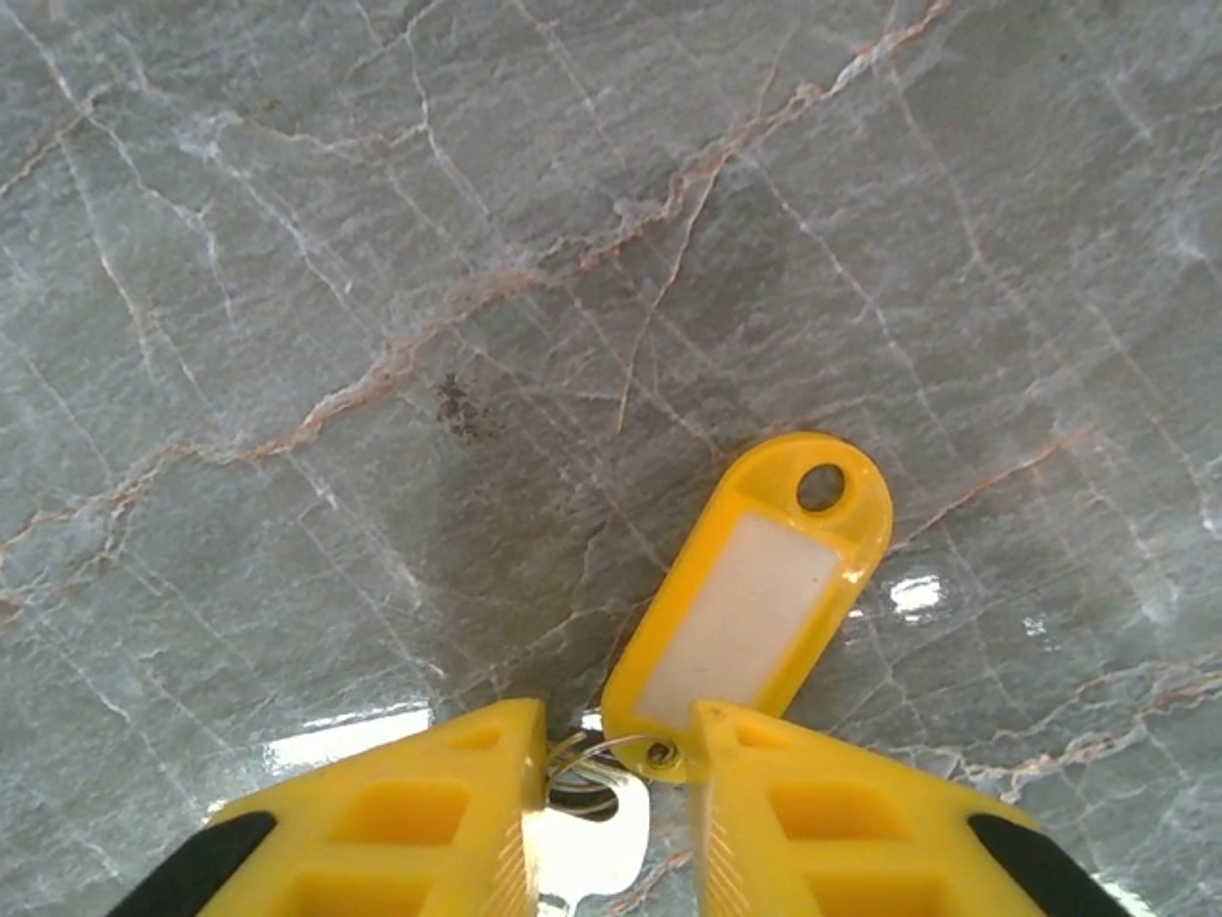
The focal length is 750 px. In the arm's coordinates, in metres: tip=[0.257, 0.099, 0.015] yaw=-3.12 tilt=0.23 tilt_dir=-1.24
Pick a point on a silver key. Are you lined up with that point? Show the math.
Silver key: pixel (596, 841)
Where the gripper would land: (621, 733)
Gap right in the image ≈ -0.003 m
Gap up in the image ≈ -0.017 m
Image right, in the arm's axes = (cos(yaw), sin(yaw)) = (cos(-3.12), sin(-3.12)) = (-1.000, -0.022)
Image up, in the arm's axes = (-sin(yaw), cos(yaw)) = (0.022, -1.000)
Move = gap right × image right + gap up × image up = -0.003 × (-1.000, -0.022) + (-0.017) × (0.022, -1.000) = (0.003, 0.017) m
New position = tip + move = (0.257, 0.099) + (0.003, 0.017) = (0.260, 0.116) m
Length of the move = √(0.003² + 0.017²) = 0.017 m
Lined up (within 0.02 m)? 0.017 < 0.02, so yes
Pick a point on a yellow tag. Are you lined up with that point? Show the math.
Yellow tag: pixel (755, 595)
Where the gripper would land: (621, 733)
Gap right in the image ≈ 0.015 m
Gap up in the image ≈ 0.019 m
Image right, in the arm's axes = (cos(yaw), sin(yaw)) = (cos(-3.12), sin(-3.12)) = (-1.000, -0.022)
Image up, in the arm's axes = (-sin(yaw), cos(yaw)) = (0.022, -1.000)
Move = gap right × image right + gap up × image up = 0.015 × (-1.000, -0.022) + 0.019 × (0.022, -1.000) = (-0.015, -0.019) m
New position = tip + move = (0.257, 0.099) + (-0.015, -0.019) = (0.242, 0.080) m
Length of the move = √((-0.015)² + (-0.019)²) = 0.024 m
Lined up (within 0.02 m)? 0.024 ≥ 0.02, so no
